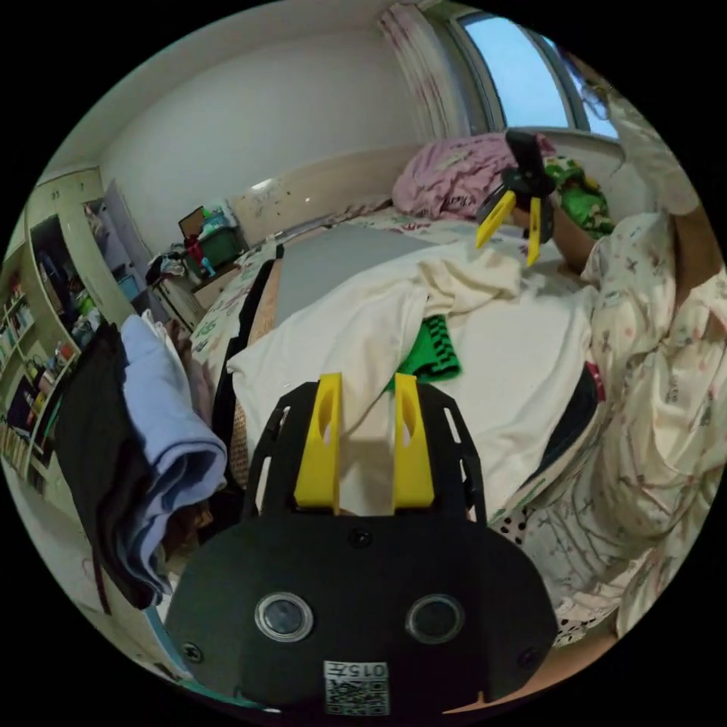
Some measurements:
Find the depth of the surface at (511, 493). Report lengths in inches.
7.5 inches
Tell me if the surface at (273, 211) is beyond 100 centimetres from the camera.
Yes
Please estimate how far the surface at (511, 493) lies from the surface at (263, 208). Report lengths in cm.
391.2 centimetres
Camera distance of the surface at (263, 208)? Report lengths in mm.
2465 millimetres
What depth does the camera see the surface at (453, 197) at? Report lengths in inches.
44.3 inches
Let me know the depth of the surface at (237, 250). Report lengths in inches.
98.4 inches
